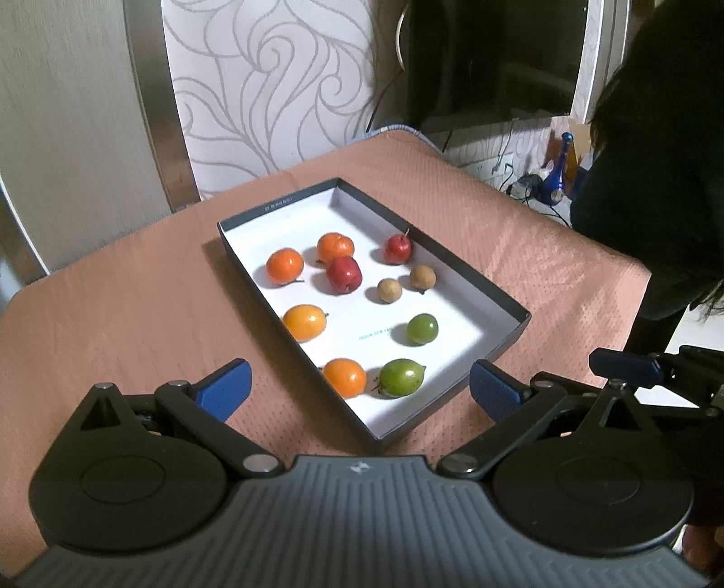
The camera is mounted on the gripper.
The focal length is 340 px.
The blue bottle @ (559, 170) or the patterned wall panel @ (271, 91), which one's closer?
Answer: Pretty sure it's the patterned wall panel.
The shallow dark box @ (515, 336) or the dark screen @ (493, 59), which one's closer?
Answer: Pretty sure it's the shallow dark box.
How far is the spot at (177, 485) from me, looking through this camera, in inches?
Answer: Maybe 2.0 inches.
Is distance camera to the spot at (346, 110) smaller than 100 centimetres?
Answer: yes
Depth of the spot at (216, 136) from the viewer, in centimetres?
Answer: 54.5 centimetres.
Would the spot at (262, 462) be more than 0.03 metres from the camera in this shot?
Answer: yes
